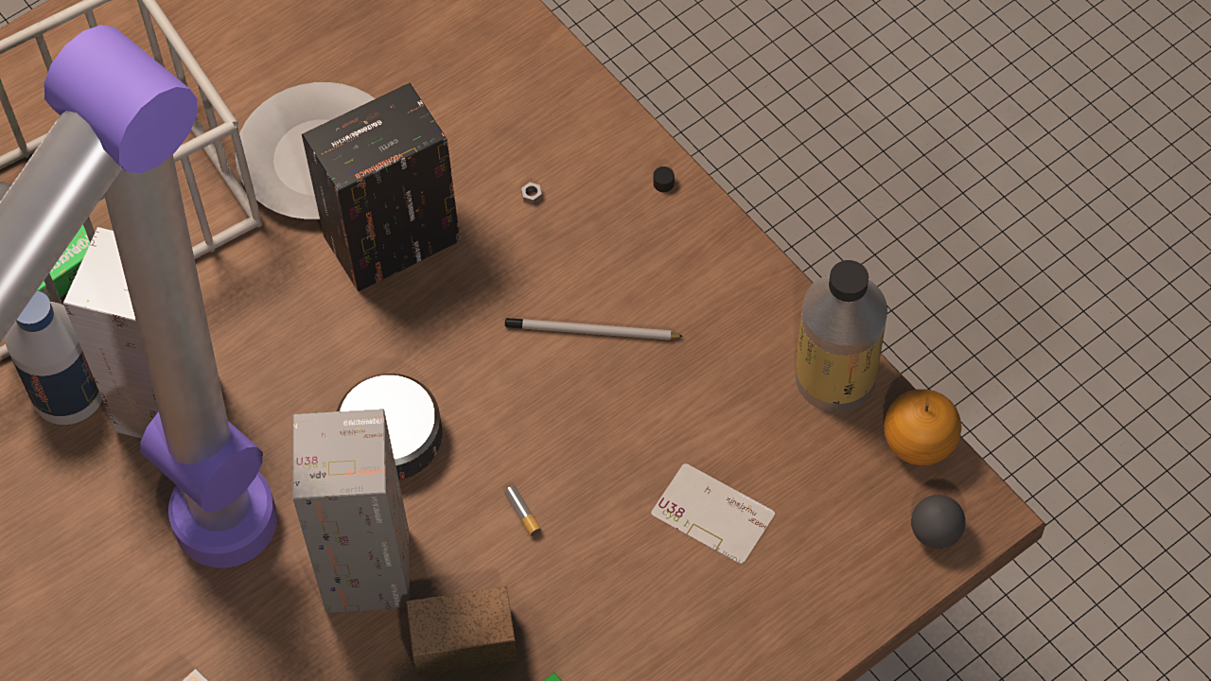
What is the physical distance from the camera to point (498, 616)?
1892 mm

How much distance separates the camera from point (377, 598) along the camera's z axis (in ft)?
6.30

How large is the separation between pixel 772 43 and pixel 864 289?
1.20 metres

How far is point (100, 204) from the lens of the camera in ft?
7.00

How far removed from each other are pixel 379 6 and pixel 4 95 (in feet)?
1.16

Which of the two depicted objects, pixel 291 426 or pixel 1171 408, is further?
pixel 1171 408

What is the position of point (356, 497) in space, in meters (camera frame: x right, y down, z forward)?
(-0.179, 0.112, 1.764)

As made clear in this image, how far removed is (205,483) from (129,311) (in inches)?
5.52

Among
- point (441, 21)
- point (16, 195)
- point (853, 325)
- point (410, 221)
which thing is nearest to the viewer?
point (16, 195)

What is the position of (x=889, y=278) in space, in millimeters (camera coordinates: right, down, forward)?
(332, -72, 2878)

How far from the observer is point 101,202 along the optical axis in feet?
7.00

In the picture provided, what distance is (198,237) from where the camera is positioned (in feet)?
6.94

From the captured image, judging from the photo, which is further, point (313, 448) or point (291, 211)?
point (291, 211)

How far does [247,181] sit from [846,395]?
52.8 centimetres

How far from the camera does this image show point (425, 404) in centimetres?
199.2

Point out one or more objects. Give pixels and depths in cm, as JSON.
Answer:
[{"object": "nut", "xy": [531, 199], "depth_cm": 211.8}, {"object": "cap", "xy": [663, 179], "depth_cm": 212.1}]

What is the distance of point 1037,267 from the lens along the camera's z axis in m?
2.88

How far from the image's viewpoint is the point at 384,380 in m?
2.00
